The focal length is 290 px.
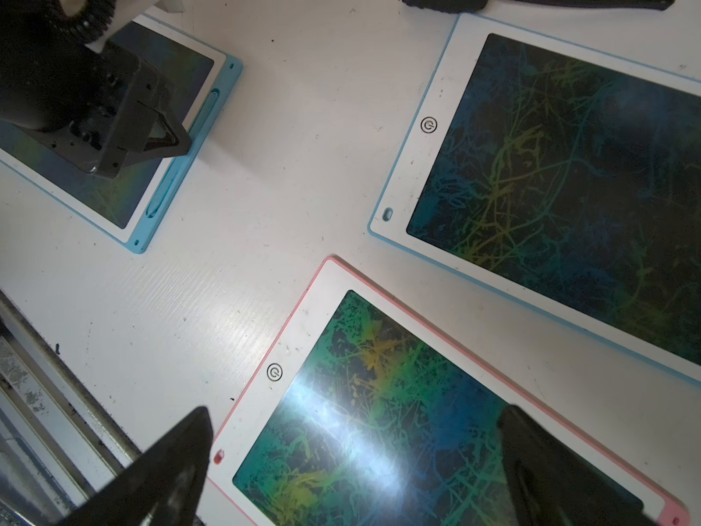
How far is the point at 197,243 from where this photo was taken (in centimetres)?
25.2

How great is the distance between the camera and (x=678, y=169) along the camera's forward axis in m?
0.208

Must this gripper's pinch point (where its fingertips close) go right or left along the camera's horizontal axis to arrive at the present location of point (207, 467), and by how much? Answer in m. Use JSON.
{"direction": "left", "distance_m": 0.047}

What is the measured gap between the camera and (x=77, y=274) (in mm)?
264

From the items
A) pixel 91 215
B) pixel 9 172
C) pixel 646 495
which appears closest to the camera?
pixel 646 495

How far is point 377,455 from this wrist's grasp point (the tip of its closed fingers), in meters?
0.143

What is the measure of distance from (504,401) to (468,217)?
0.124 m

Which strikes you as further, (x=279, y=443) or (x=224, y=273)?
(x=224, y=273)

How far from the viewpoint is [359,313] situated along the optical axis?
0.226 m

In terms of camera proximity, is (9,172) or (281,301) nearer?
(281,301)

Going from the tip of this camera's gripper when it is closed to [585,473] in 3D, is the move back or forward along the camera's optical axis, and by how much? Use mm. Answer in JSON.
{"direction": "back", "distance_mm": 25}

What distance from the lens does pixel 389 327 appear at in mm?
222

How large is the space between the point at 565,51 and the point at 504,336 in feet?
0.691

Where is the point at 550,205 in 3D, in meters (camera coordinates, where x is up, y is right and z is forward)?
(0.039, 0.146, 0.216)

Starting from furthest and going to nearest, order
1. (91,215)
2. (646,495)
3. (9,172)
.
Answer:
(9,172)
(91,215)
(646,495)

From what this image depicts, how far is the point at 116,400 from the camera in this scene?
0.246 meters

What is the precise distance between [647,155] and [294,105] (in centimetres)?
27.0

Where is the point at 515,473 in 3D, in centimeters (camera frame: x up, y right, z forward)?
(-6.0, 5.0, 9.1)

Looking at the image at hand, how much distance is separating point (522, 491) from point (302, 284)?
0.179 m

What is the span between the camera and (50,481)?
0.244 metres

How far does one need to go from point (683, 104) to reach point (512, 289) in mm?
175

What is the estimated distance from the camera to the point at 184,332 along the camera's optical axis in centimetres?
24.4

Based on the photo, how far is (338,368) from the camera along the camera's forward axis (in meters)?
0.223

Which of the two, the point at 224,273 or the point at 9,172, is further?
the point at 9,172

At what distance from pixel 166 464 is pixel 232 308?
6.79 inches

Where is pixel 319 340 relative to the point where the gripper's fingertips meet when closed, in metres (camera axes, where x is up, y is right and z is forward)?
(-0.006, -0.023, 0.132)

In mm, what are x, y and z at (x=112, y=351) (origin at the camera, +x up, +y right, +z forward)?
(-71, -205, 251)
